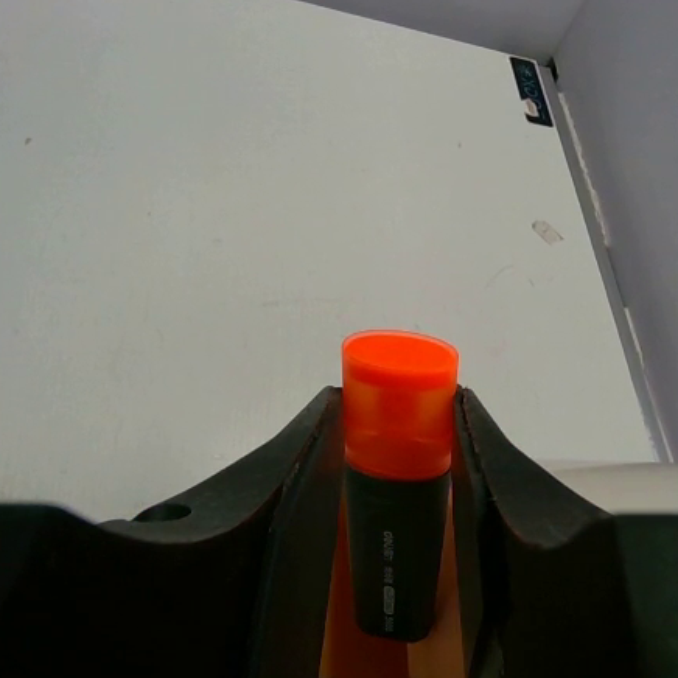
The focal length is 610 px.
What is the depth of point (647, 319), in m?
0.597
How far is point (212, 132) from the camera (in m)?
0.509
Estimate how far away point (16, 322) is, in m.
0.380
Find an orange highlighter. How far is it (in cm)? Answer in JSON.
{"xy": [398, 373], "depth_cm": 13.6}
